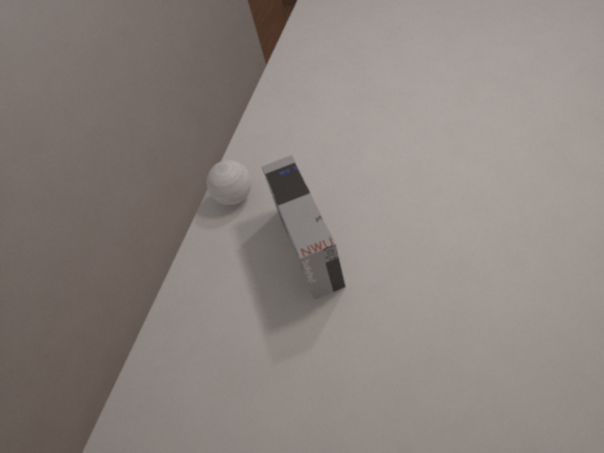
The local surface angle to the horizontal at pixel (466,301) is 0°.
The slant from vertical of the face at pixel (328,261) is 0°.
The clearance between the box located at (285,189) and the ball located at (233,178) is 39 mm.
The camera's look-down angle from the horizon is 52°.
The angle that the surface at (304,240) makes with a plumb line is 90°.
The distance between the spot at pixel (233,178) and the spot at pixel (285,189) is 100 mm.
